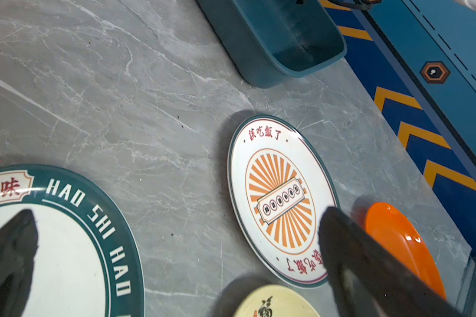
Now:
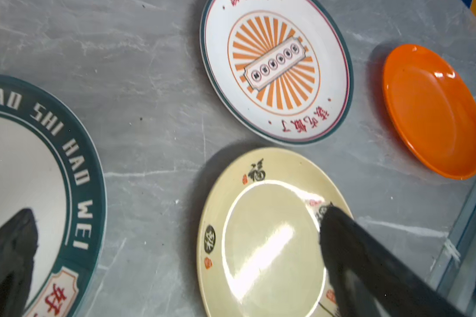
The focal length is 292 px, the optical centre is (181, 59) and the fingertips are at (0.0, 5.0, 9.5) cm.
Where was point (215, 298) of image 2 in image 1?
out of view
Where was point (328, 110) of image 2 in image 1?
[323, 255]
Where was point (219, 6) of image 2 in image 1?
[241, 139]
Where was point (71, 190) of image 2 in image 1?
[111, 300]
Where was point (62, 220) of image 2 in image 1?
out of view
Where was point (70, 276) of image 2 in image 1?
out of view
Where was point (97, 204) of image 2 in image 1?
out of view
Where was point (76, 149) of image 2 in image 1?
[122, 257]
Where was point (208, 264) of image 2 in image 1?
out of view
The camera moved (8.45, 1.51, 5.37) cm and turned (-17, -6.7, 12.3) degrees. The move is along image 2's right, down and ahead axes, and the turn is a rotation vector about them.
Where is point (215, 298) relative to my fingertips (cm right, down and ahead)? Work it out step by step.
Match in image 1: out of view, so can't triangulate
Depth ≈ 21.7 cm
Right of the camera ≈ 2.6 cm
Down from the camera ≈ 16.7 cm
From the fingertips = (right, down, depth) - fingertips = (2.6, 16.7, 21.7) - (0.0, 5.0, 9.5) = (2.6, 11.7, 12.2) cm
If I closed now, would that point be between the fingertips? no
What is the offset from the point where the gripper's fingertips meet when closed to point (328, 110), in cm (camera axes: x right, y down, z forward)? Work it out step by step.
Match in image 1: (323, 255)
Lens distortion: small
With the camera's turn undone = (323, 255) rotated by (17, 6.7, -12.3) degrees = (375, 122)
Shift in x = 375 - 328 = 47 px
Pixels from centre = 375 - 181 = 194 px
Depth = (focal length * move right - pixels from centre * move ahead) / shift = (292 * 8.45 - 194 * 5.37) / 47 = (2467.4 - 1041.78) / 47 = 1425.62 / 47 = 30.3 cm
Right of the camera ≈ 15.3 cm
Down from the camera ≈ 5.0 cm
From the fingertips = (right, down, depth) - fingertips = (15.3, 5.0, 30.3) - (0.0, 5.0, 9.5) = (15.3, 0.0, 20.8) cm
If I closed now, would that point be between the fingertips? no
